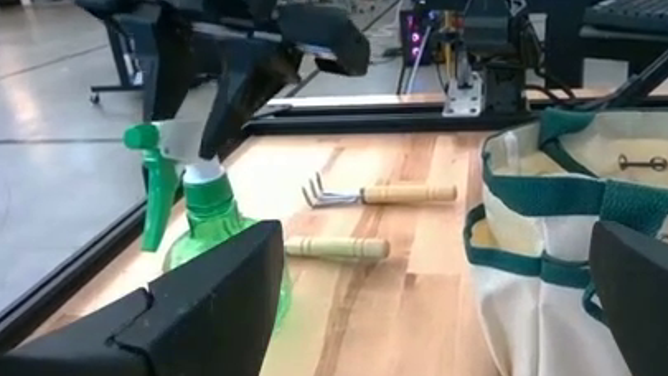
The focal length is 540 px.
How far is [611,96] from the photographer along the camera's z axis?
647 mm

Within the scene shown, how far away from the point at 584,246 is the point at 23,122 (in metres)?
4.742

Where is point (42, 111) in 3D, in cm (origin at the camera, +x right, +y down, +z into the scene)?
(-232.2, -62.4, 449.0)

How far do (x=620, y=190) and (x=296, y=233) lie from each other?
1.152ft

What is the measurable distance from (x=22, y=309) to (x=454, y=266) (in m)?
0.342

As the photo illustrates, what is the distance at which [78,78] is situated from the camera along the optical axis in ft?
17.381

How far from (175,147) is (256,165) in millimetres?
365

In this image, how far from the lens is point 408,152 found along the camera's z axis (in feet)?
2.195

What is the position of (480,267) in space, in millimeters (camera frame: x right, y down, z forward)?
(76, 41, 272)

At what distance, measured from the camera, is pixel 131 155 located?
11.056ft

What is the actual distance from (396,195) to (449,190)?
0.177 feet

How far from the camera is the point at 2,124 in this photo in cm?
427.7

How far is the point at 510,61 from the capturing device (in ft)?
2.151

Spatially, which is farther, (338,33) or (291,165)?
(291,165)

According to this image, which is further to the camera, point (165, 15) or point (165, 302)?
point (165, 15)

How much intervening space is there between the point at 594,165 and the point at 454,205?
0.227 m

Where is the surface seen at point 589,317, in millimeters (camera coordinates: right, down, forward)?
(120, 61, 243)

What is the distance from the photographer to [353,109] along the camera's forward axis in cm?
80.5

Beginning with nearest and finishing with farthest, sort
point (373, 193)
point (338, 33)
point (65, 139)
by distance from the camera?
1. point (338, 33)
2. point (373, 193)
3. point (65, 139)

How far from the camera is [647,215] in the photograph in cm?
20.9

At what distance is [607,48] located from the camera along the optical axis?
35.26 inches

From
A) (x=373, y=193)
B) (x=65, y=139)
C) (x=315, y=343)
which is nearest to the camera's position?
(x=315, y=343)
